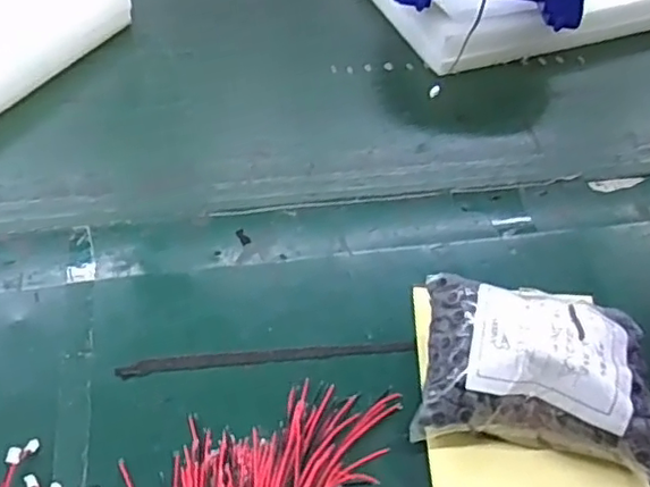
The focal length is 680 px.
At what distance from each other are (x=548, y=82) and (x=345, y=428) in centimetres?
41.5

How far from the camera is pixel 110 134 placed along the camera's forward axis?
565 millimetres

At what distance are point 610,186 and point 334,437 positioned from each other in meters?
0.314

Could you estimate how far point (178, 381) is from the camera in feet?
1.347

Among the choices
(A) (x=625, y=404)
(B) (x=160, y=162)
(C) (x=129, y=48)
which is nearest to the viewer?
(A) (x=625, y=404)

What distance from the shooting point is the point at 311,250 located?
483mm

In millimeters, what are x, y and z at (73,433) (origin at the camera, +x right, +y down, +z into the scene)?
(-143, 107, 383)

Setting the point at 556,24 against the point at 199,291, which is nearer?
the point at 199,291

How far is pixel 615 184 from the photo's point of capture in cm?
55.1

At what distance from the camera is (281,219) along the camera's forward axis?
1.635 feet

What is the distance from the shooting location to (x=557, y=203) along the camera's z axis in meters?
0.537

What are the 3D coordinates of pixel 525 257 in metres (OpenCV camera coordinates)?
(0.143, 0.009, 0.493)

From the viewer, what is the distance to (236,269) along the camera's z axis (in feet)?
1.541

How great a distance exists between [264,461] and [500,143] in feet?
1.130

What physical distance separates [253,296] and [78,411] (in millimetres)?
131

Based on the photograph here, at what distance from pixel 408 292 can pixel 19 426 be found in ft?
0.833

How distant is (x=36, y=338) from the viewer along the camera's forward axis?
0.420 meters

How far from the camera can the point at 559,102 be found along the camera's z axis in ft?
2.049

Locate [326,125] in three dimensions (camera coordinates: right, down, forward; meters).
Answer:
(0.001, -0.104, 0.591)

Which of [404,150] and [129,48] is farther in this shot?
[129,48]

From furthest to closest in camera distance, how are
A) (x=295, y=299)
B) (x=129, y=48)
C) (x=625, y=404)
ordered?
(x=129, y=48) → (x=295, y=299) → (x=625, y=404)

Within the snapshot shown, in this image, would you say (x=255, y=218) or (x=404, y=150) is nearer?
(x=255, y=218)

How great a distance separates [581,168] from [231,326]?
0.315m
